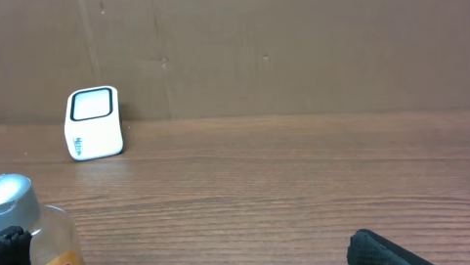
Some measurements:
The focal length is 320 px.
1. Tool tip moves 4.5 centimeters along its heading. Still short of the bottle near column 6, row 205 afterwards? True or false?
true
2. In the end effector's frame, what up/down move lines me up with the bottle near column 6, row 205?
3.9 centimeters down
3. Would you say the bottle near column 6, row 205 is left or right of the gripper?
left
